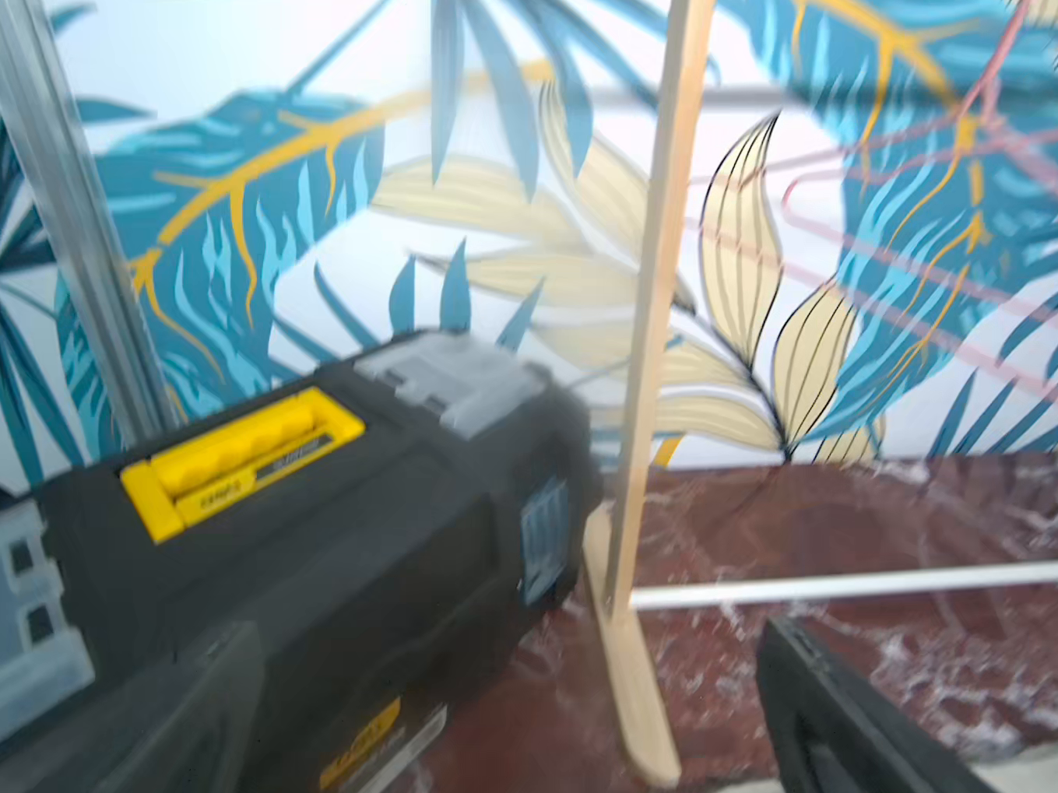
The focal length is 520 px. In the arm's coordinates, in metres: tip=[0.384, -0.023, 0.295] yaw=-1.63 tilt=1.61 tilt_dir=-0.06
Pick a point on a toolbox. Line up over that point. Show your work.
Toolbox: at (286, 566)
Where the gripper would land: below the picture
Offset right in the picture: about -0.098 m
Offset up in the picture: about 0.114 m
Picture right, in the arm's axes = (cos(yaw), sin(yaw)) = (cos(-1.63), sin(-1.63)) = (-0.059, -0.998)
Picture up, in the arm's axes = (-sin(yaw), cos(yaw)) = (0.998, -0.059)
Move = offset right * picture right + offset up * picture up = -0.098 * (-0.059, -0.998) + 0.114 * (0.998, -0.059) = (0.120, 0.091) m
Target = tip + move = (0.384, -0.023) + (0.120, 0.091) = (0.504, 0.068) m
Length of the move = sqrt(0.120^2 + 0.091^2) = 0.151 m
Already lined up (within 0.02 m)? 0.151 >= 0.02, so no
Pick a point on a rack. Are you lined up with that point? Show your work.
Rack: at (655, 286)
Where the gripper would land: below the picture
Offset right in the picture: about 0.085 m
Offset up in the picture: about 0.208 m
Picture right, in the arm's axes = (cos(yaw), sin(yaw)) = (cos(-1.63), sin(-1.63)) = (-0.059, -0.998)
Picture up, in the arm's axes = (-sin(yaw), cos(yaw)) = (0.998, -0.059)
Move = offset right * picture right + offset up * picture up = 0.085 * (-0.059, -0.998) + 0.208 * (0.998, -0.059) = (0.203, -0.097) m
Target = tip + move = (0.384, -0.023) + (0.203, -0.097) = (0.587, -0.120) m
Length of the move = sqrt(0.203^2 + (-0.097)^2) = 0.225 m
Lined up (within 0.02 m)? 0.225 >= 0.02, so no
